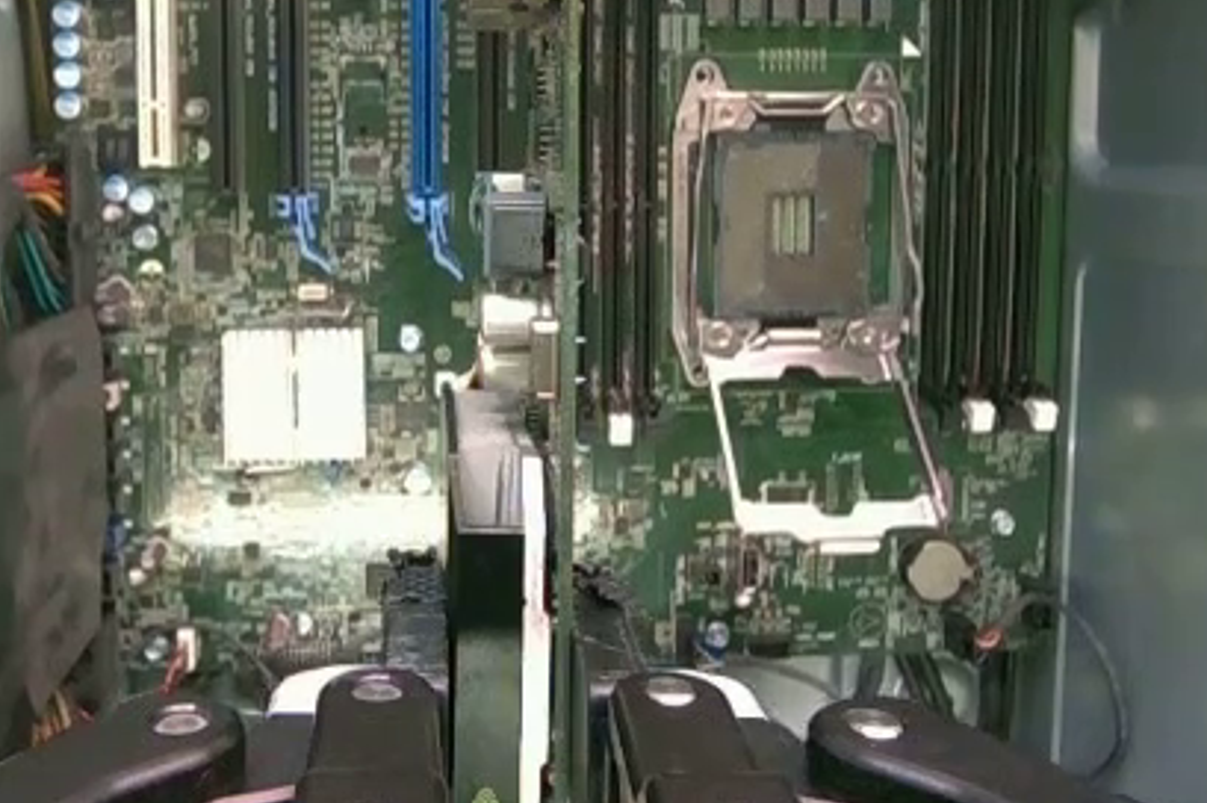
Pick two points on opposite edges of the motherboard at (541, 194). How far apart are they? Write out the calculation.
Actual span ≈ 30.7 cm
Edges: (100, 224), (1060, 160)
Span in pixels = √((1060 - 100)² + (224 - 160)²) = 962 px
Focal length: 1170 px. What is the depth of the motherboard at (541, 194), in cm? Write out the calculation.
Distance from the camera = focal length × actual span / span in pixels = 1170 × 30.7 / 962 = 37.3 cm
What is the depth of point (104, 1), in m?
0.356
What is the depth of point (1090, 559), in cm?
36.6
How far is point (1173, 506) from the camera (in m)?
0.328
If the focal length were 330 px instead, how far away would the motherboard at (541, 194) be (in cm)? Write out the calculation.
Distance from the camera = focal length × actual span / span in pixels = 330 × 30.7 / 962 = 10.5 cm
